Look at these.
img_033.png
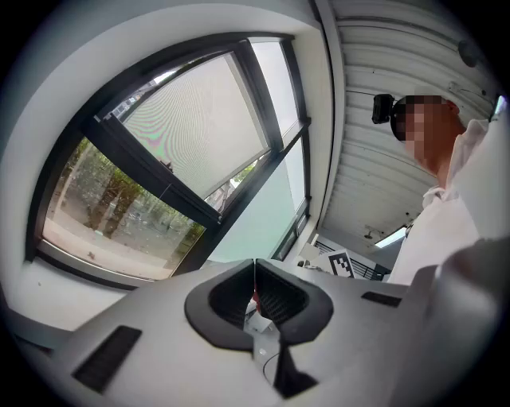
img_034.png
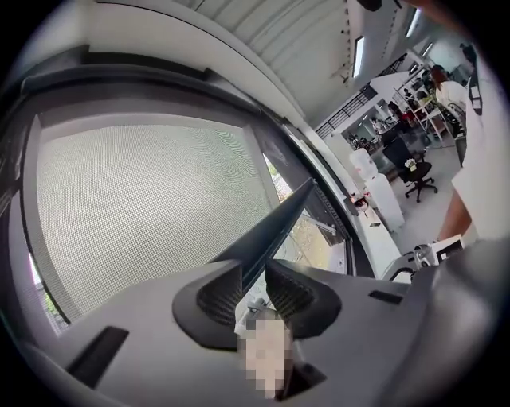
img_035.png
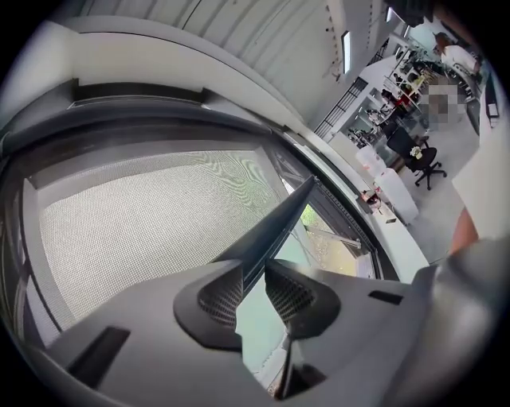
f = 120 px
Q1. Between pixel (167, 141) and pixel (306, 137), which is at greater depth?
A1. Pixel (306, 137).

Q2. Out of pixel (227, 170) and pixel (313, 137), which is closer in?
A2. Pixel (227, 170).

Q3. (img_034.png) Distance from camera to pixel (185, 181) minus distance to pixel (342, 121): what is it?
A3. About -378.8 cm.

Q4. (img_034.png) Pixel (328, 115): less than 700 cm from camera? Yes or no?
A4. Yes.

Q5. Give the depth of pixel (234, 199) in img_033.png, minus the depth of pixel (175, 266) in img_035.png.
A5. 63.1 cm.

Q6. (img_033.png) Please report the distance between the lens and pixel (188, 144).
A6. About 69.1 cm.

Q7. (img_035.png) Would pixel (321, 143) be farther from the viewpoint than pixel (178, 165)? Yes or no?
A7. Yes.

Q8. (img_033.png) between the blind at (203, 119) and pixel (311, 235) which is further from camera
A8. Pixel (311, 235).

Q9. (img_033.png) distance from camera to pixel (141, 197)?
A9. About 59.5 cm.

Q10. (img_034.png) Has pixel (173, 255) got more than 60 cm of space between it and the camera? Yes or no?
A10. No.

